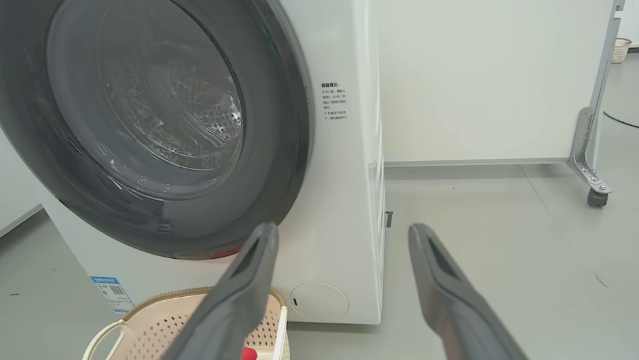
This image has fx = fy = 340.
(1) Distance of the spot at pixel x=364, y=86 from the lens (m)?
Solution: Around 0.431 metres
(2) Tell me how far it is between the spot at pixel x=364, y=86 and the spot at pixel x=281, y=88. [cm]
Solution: Around 10.9 centimetres
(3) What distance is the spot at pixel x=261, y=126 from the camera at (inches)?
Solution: Around 16.5 inches
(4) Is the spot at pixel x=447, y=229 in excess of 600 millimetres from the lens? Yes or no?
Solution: Yes
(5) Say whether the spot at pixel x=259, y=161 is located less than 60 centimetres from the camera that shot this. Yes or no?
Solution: Yes
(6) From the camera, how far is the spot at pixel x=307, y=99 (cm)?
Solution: Around 39.2 centimetres
